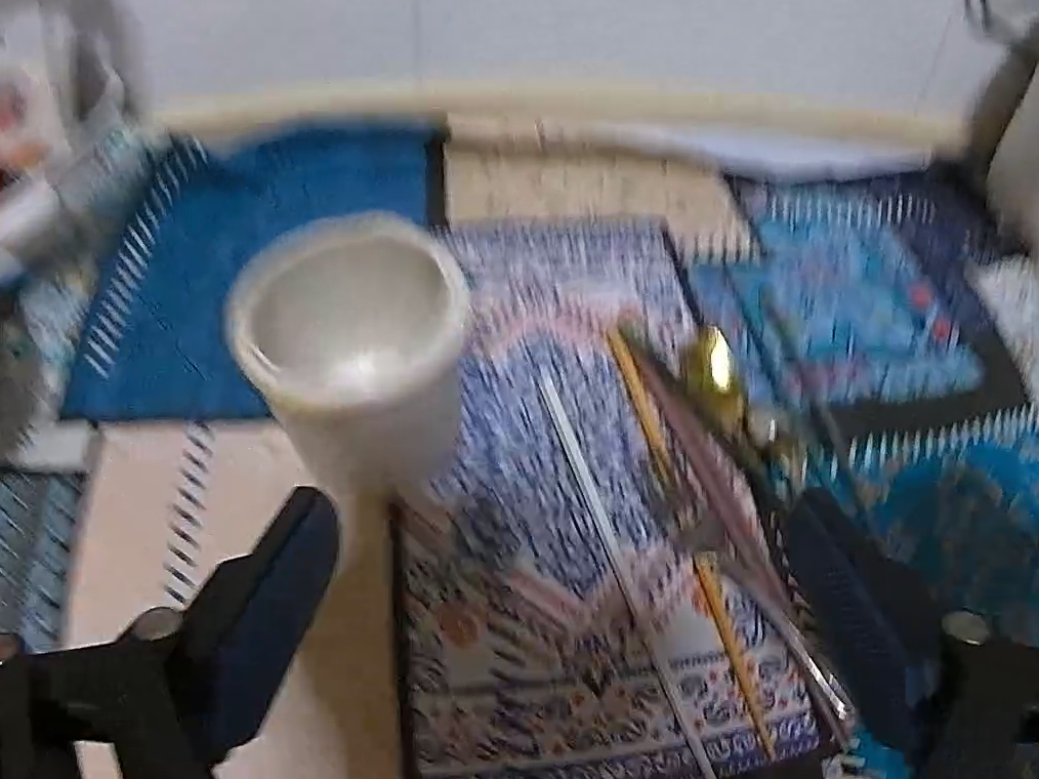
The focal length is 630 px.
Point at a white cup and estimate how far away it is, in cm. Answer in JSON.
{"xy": [354, 354], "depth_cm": 28.2}
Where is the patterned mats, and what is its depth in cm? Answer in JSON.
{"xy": [917, 498], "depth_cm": 29.4}
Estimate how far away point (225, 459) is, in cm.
27.6
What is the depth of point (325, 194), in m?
0.412
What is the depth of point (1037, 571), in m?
0.264
